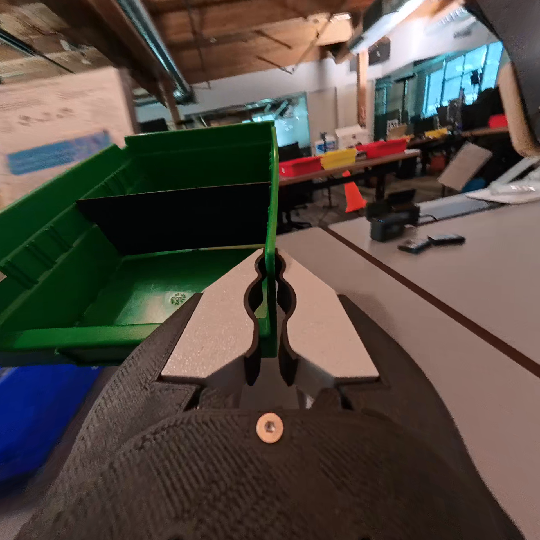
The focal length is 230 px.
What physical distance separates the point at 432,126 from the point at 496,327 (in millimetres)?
6514

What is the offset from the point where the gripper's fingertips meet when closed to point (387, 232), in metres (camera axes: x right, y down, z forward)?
(0.284, -0.076, 0.396)

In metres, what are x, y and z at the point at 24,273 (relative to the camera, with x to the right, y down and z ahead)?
(-0.193, 0.003, 0.178)

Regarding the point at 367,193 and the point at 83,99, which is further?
the point at 367,193

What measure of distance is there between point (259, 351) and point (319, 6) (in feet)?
20.885

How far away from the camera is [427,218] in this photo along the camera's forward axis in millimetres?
642

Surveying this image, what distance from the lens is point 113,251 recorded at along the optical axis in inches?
10.30

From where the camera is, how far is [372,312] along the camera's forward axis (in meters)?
0.341

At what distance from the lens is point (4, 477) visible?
20.8 cm

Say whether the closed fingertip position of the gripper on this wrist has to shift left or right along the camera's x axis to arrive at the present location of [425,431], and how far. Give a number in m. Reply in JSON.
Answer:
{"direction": "right", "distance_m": 0.036}

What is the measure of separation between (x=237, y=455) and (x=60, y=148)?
68.8cm

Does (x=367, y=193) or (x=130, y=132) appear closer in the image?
(x=130, y=132)

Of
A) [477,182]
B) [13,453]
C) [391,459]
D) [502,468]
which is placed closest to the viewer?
[391,459]

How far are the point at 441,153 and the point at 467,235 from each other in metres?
5.739

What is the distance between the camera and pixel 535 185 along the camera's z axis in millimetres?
701

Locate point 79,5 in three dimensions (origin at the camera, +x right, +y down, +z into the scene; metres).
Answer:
(-2.080, -2.885, 2.473)

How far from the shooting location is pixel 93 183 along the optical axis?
24.9cm

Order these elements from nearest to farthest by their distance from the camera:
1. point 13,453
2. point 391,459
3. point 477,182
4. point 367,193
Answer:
point 391,459 < point 13,453 < point 477,182 < point 367,193

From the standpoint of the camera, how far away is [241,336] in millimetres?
75

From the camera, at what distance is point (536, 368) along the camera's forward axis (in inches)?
8.94

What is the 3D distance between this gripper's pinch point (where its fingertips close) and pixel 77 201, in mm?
206

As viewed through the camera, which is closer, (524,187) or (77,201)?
(77,201)

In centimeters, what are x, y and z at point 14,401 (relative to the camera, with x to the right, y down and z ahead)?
(-24.2, 12.4, 21.4)

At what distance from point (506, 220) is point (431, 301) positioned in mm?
411

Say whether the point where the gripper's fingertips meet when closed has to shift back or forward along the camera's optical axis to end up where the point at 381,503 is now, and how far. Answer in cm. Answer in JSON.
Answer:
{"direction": "back", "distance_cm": 11.3}

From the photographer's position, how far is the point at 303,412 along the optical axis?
0.052 meters

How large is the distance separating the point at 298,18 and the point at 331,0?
62.1 cm
